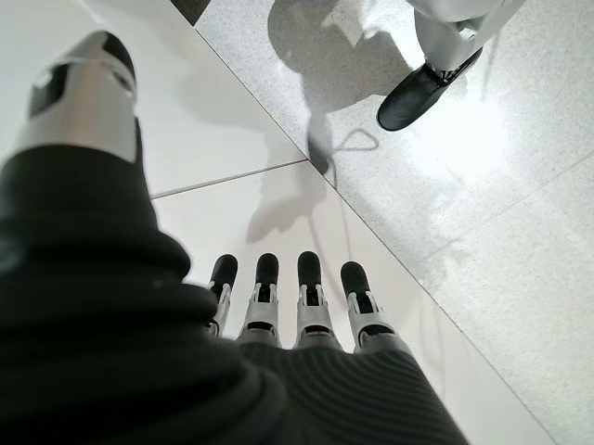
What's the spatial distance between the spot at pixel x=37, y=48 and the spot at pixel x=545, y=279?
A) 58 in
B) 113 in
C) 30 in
C
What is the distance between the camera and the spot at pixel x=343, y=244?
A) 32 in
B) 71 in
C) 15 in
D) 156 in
C
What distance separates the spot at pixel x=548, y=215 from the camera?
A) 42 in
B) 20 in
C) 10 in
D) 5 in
B
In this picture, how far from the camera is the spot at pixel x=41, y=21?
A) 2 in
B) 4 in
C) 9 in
C
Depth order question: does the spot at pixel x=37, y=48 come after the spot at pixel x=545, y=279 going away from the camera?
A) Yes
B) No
B
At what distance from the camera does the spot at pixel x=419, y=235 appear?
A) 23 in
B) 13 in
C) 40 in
A
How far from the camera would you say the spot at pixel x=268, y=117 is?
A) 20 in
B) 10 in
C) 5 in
A
